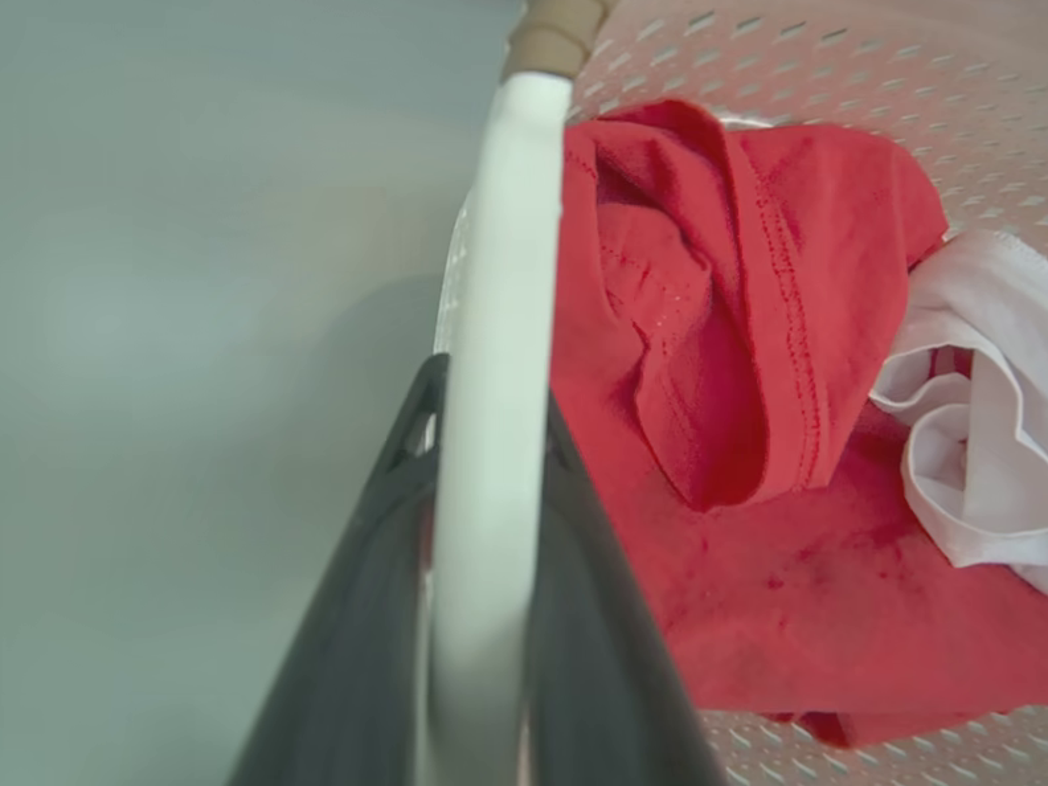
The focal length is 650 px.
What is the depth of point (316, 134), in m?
0.235
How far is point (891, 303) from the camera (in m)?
0.194
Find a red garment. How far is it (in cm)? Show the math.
Pixel: (744, 236)
Opposite edges: (593, 122), (996, 710)
Size in pixels = √((996 - 593)² + (710 - 122)²) = 713 px
Actual size ≈ 20.2 cm
Depth = focal length × actual size / size in pixels = 650 × 20.2 / 713 = 18.4 cm
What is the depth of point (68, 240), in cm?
21.2
